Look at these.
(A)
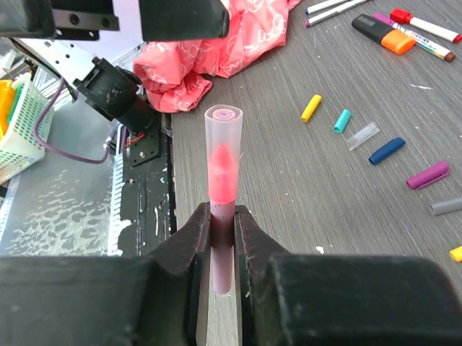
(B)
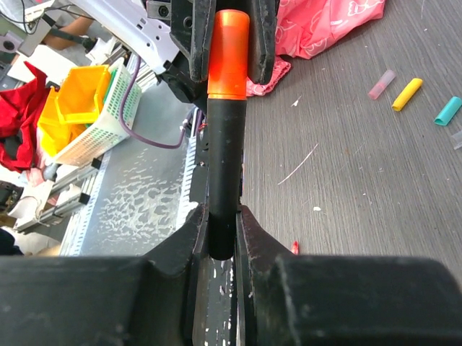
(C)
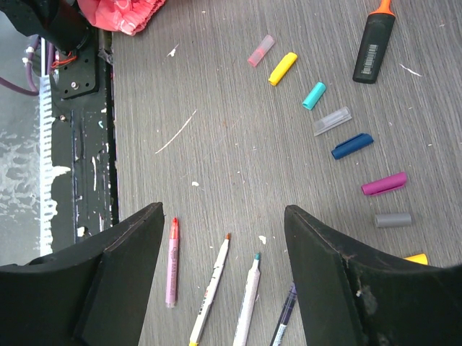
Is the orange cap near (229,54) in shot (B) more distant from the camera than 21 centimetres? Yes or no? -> no
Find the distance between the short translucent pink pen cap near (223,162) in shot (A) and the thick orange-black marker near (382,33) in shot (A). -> 41.5 centimetres
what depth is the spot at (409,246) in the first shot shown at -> 28.3 centimetres
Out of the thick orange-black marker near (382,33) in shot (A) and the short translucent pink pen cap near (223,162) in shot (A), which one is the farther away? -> the thick orange-black marker
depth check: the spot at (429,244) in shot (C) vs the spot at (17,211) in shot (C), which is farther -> the spot at (17,211) in shot (C)
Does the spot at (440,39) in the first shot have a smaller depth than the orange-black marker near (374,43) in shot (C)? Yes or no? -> no
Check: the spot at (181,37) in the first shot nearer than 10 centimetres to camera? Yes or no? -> no
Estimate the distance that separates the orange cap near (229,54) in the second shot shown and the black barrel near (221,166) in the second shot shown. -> 4.3 centimetres
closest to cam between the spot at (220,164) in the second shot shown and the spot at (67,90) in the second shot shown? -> the spot at (220,164) in the second shot shown
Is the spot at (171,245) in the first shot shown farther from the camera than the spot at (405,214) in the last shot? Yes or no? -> no
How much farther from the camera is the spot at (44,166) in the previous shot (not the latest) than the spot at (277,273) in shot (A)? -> 110.9 centimetres
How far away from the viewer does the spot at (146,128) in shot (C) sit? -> 38.9 centimetres
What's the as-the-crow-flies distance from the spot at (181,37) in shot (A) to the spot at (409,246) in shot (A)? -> 28.5 centimetres
